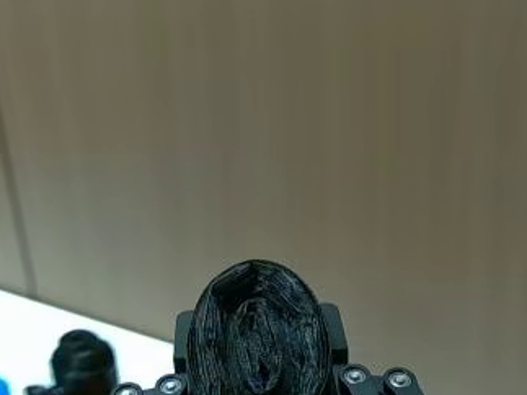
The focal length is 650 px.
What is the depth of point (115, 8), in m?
0.523
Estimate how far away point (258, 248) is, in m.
0.530
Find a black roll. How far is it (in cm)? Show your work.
Position in the image: (258, 340)
Opposite edges: (187, 365), (331, 356)
Apparent span = sqrt((331 - 187)^2 + (365 - 356)^2) = 144 px
True span ≈ 3.1 cm
Depth = focal length * true span / apparent span = 650 * 3.1 / 144 = 14.0 cm
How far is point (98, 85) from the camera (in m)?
0.558
